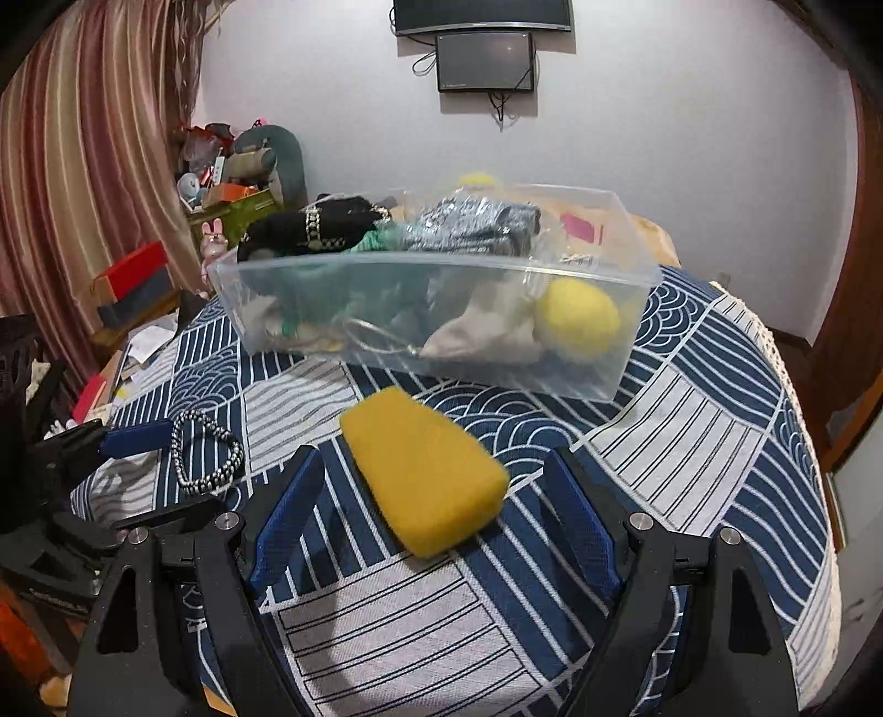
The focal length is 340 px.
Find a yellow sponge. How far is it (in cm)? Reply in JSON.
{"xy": [436, 486], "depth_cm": 9.8}
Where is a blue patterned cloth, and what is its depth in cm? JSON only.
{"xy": [700, 442], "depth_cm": 12.1}
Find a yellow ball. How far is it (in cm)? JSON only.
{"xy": [578, 322], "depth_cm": 12.9}
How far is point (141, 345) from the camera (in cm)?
63.4
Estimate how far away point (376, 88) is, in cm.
115.1
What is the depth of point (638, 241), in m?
0.131
